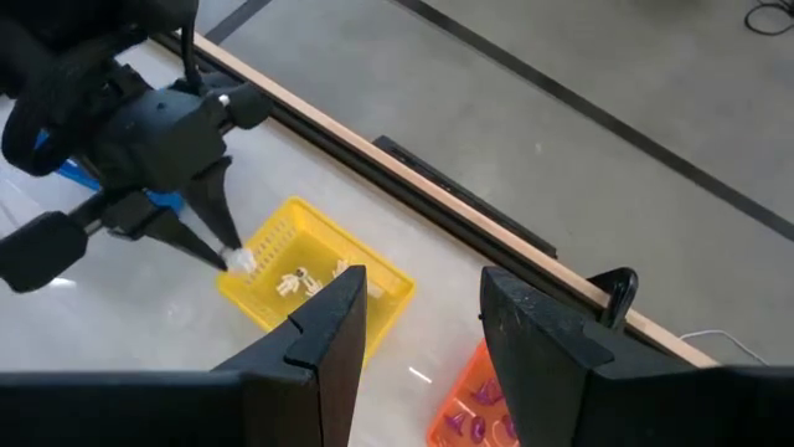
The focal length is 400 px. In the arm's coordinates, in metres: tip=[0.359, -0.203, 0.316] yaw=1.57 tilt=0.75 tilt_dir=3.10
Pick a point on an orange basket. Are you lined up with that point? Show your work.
Orange basket: pixel (475, 407)
Where the gripper would land if it went straight down: (394, 360)
Gap right in the image ≈ 0.080 m
Gap up in the image ≈ -0.044 m
Image right, in the arm's axes = (cos(yaw), sin(yaw)) = (cos(1.57), sin(1.57)) = (0.001, 1.000)
Image up, in the arm's axes = (-sin(yaw), cos(yaw)) = (-1.000, 0.001)
Move = gap right × image right + gap up × image up = 0.080 × (0.001, 1.000) + (-0.044) × (-1.000, 0.001) = (0.044, 0.080) m
Target = tip + move = (0.359, -0.203) + (0.044, 0.080) = (0.403, -0.123) m
Distance to move = √(0.044² + 0.080²) = 0.091 m
Lined up (within 0.02 m)? 0.091 ≥ 0.02, so no
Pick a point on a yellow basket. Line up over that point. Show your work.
Yellow basket: pixel (299, 241)
Where the gripper would land if it went straight down: (394, 360)
Gap right in the image ≈ -0.102 m
Gap up in the image ≈ 0.120 m
Image right, in the arm's axes = (cos(yaw), sin(yaw)) = (cos(1.57), sin(1.57)) = (0.001, 1.000)
Image up, in the arm's axes = (-sin(yaw), cos(yaw)) = (-1.000, 0.001)
Move = gap right × image right + gap up × image up = -0.102 × (0.001, 1.000) + 0.120 × (-1.000, 0.001) = (-0.120, -0.102) m
Target = tip + move = (0.359, -0.203) + (-0.120, -0.102) = (0.239, -0.305) m
Distance to move = √((-0.120)² + (-0.102)²) = 0.157 m
Lined up already (within 0.02 m)? 0.157 ≥ 0.02, so no
